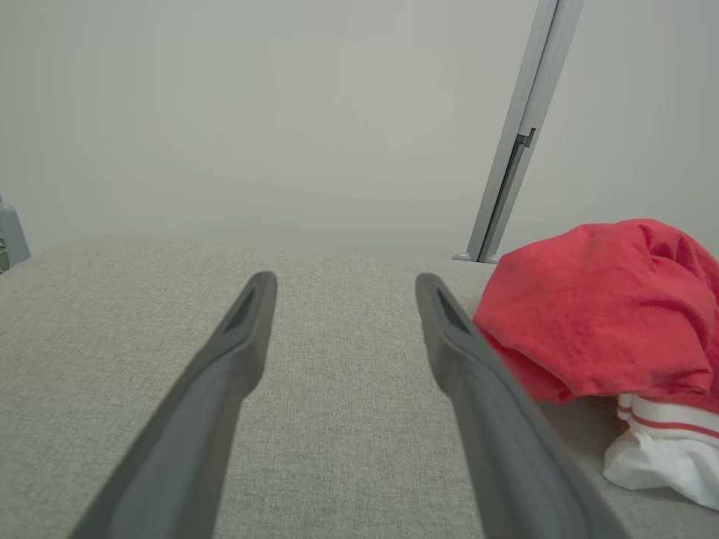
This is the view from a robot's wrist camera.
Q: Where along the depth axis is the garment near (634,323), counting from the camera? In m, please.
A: 0.192 m.
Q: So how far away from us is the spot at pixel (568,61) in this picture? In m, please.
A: 0.595 m.
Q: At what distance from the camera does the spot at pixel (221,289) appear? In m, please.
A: 0.341 m.
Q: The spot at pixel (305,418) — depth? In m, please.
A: 0.229 m.
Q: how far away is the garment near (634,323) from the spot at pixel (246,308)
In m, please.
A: 0.202 m.
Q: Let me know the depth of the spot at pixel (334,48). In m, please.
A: 0.588 m.
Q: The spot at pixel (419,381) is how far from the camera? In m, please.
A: 0.263 m.
